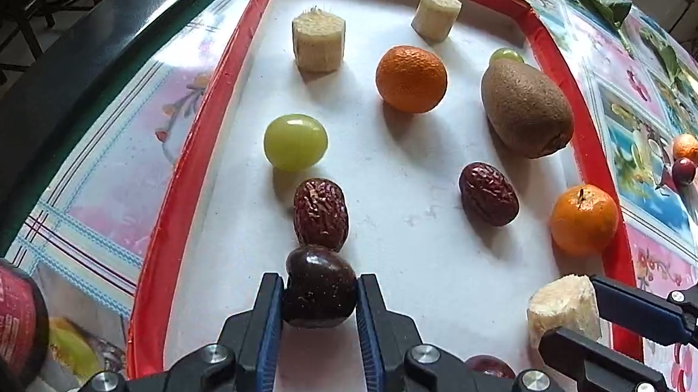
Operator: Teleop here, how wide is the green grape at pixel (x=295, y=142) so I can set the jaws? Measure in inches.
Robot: Just about 1.1 inches.
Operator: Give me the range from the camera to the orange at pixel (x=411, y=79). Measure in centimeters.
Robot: 15.8 centimeters from the camera.
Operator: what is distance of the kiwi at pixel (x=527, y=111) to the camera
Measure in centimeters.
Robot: It's about 15.9 centimeters away.
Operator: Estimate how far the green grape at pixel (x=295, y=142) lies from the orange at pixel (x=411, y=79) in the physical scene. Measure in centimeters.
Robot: approx 6.2 centimeters
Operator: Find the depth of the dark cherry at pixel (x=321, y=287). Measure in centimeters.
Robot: It's 11.0 centimeters away.
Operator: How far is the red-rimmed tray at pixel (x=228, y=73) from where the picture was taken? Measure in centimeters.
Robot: About 15.5 centimeters from the camera.
